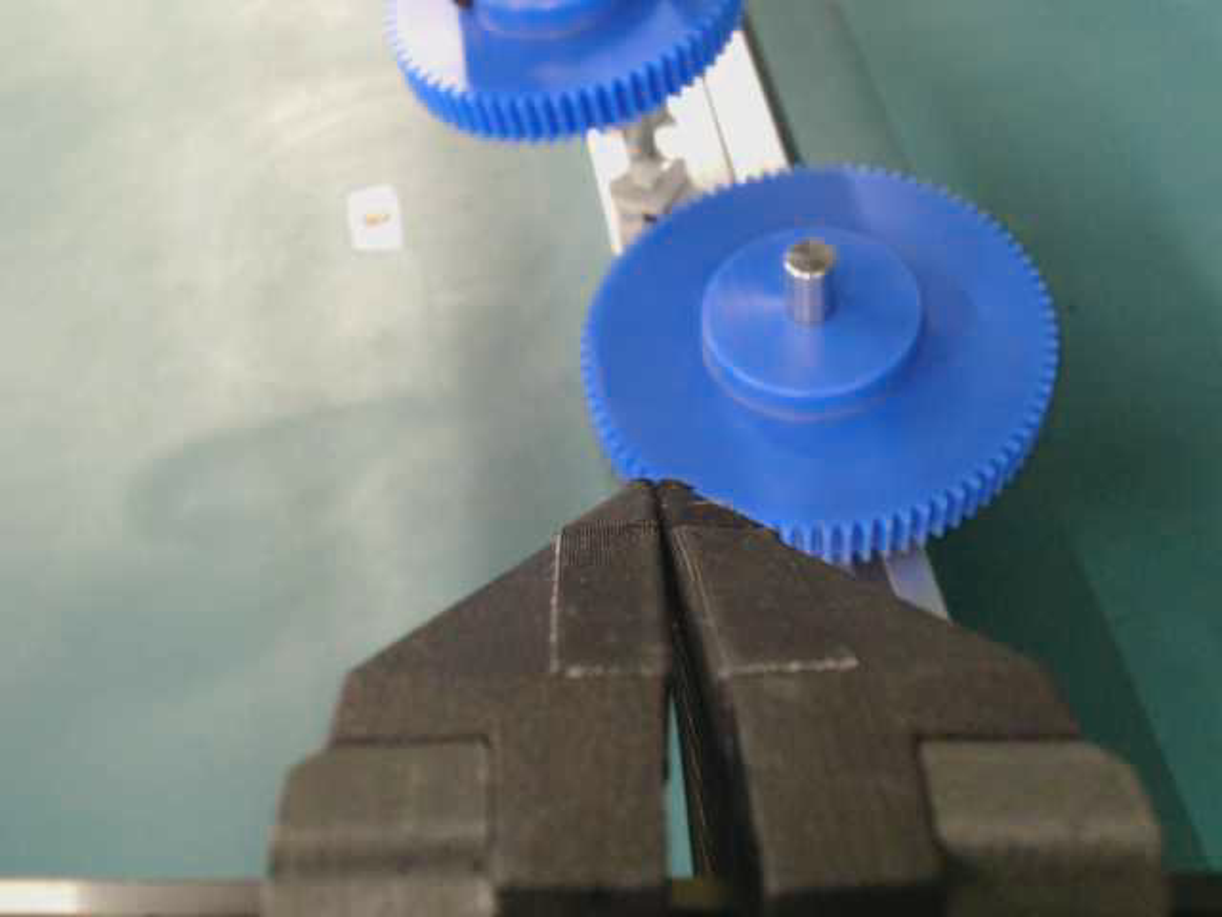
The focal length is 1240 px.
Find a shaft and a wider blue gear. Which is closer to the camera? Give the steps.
Shaft: pixel (657, 140), depth ≈ 40.7 cm
Wider blue gear: pixel (821, 363), depth ≈ 30.0 cm
Comparison: 30.0 < 40.7
Closer to the camera: wider blue gear
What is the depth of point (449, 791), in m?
0.08
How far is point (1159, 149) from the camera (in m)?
0.40
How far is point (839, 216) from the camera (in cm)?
33.6
